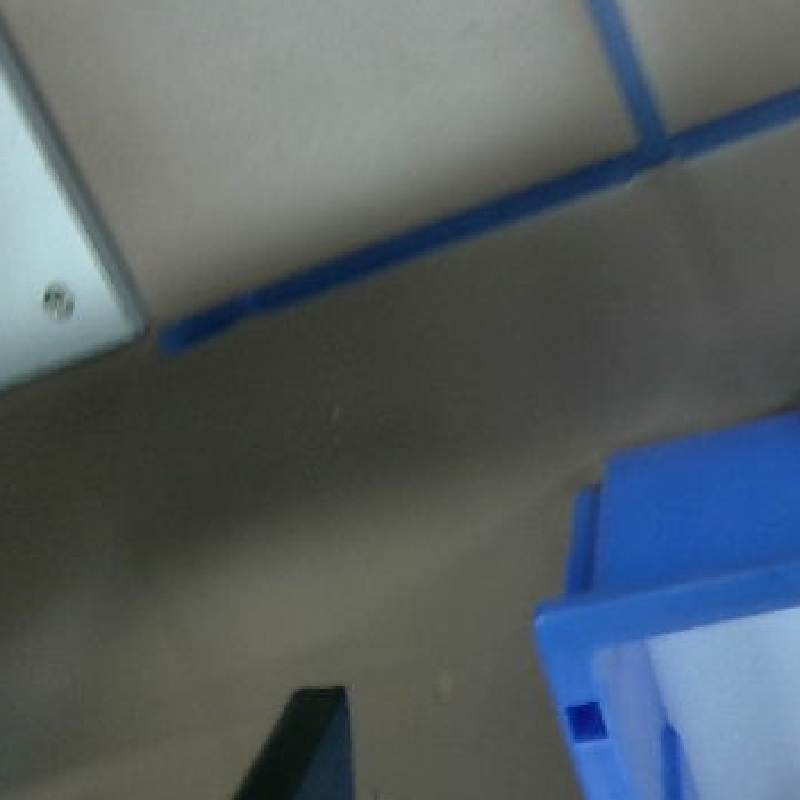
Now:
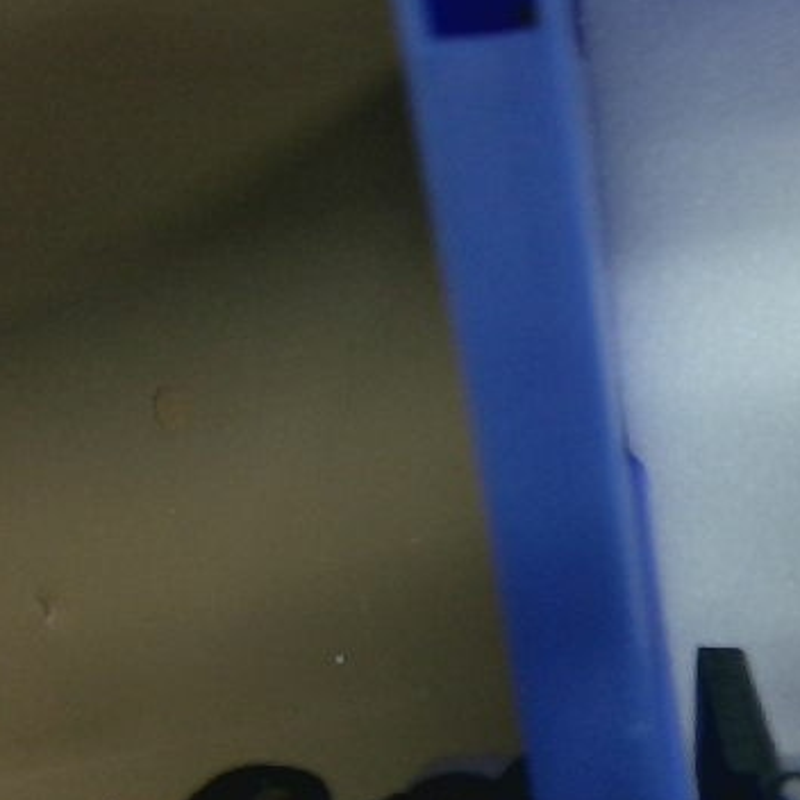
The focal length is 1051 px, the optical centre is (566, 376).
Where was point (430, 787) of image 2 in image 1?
on the gripper
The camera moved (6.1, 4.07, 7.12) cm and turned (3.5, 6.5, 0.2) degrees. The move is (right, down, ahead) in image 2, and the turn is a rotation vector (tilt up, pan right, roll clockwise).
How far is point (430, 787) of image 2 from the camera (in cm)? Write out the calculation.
In image 1: it moves with the camera, so can't triangulate
Estimated depth ≈ 11.7 cm
